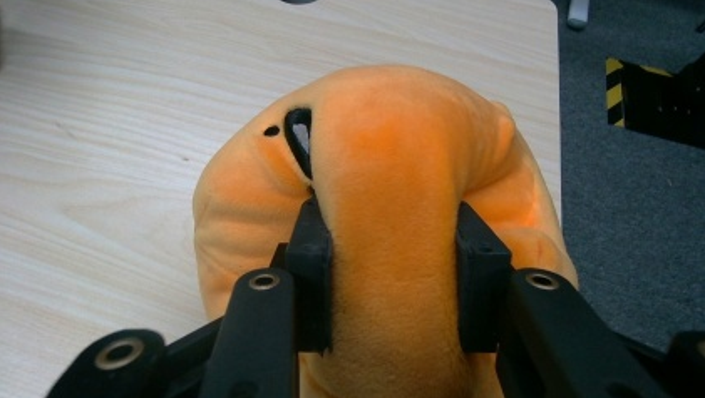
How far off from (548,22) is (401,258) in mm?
363

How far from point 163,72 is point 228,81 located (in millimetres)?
52

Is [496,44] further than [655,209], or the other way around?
[655,209]

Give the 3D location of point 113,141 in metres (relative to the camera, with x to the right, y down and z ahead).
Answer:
(-0.164, -0.040, 0.246)

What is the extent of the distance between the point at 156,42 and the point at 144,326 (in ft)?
0.764

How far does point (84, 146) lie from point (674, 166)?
4.576 feet

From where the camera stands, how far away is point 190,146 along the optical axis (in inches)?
9.77

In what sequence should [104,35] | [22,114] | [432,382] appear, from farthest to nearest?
[104,35]
[22,114]
[432,382]

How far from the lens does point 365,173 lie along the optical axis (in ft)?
0.277

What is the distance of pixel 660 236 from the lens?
0.949 meters

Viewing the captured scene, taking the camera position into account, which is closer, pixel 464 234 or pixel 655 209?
pixel 464 234

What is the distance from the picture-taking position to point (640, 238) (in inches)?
37.06

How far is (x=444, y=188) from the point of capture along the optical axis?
8.6 centimetres

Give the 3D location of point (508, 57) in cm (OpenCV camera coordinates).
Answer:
(13.5, -12.3, 31.5)

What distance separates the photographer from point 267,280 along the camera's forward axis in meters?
0.073

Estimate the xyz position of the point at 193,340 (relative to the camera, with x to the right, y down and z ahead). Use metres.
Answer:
(-0.029, 0.026, 0.065)

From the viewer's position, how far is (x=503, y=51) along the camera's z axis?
319 millimetres

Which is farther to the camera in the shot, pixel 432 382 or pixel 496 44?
pixel 496 44

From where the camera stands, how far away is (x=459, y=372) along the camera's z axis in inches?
3.13

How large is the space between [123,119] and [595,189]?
1.126 m

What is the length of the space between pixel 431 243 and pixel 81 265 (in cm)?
21.1

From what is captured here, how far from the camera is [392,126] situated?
0.088 metres

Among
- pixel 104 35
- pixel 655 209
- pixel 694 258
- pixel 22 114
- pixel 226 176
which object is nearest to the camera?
pixel 226 176
